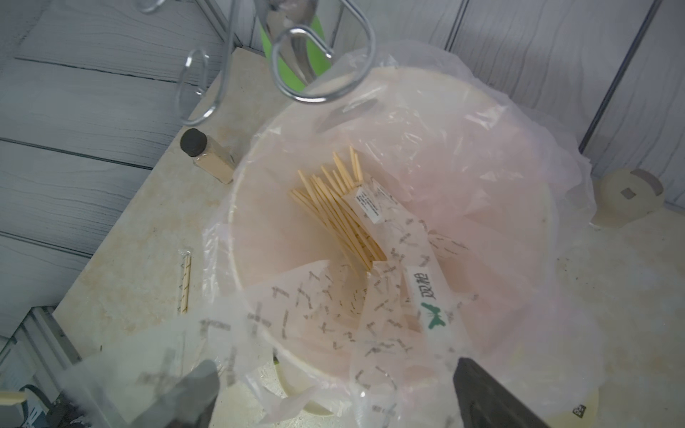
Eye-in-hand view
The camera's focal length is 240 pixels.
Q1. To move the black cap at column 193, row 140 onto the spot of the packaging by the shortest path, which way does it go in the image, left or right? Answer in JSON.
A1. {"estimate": "right"}

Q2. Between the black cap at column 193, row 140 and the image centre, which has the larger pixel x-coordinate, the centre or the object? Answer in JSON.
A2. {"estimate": "the centre"}

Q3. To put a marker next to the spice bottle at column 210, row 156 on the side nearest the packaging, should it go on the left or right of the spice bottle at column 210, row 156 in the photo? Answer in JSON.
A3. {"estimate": "right"}

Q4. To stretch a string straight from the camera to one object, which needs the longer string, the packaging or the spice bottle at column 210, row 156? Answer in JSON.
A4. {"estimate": "the spice bottle"}

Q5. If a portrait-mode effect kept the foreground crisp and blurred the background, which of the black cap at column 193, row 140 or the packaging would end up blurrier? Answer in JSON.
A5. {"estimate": "the black cap"}

